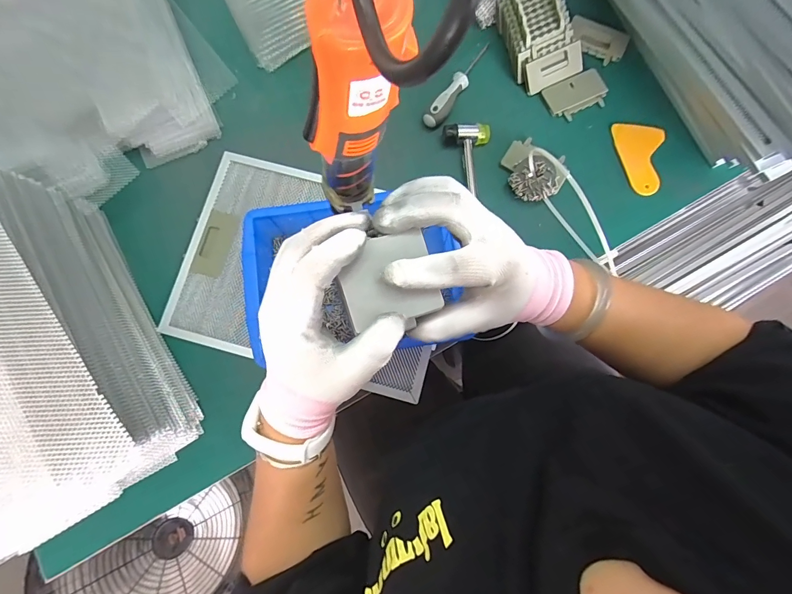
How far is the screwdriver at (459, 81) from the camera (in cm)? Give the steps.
Edge pixels: (487, 43), (429, 128)
Real size across the view ≈ 14.4 cm
Size in pixels = √((487 - 429)² + (128 - 43)²) = 103 px
Focal length ≈ 380 px
Distance from the camera = focal length · real size / size in pixels = 380 · 14.4 / 103 = 53.1 cm
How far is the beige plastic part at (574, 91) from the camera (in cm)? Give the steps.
Edge pixels: (549, 110), (606, 84)
Real size across the view ≈ 8.9 cm
Size in pixels = √((606 - 549)² + (110 - 84)²) = 63 px
Distance from the camera = focal length · real size / size in pixels = 380 · 8.9 / 63 = 53.7 cm
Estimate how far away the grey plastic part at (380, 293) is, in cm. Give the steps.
Edge pixels: (378, 236), (408, 328)
Real size across the view ≈ 6.2 cm
Size in pixels = √((408 - 378)² + (328 - 236)²) = 97 px
Distance from the camera = focal length · real size / size in pixels = 380 · 6.2 / 97 = 24.3 cm
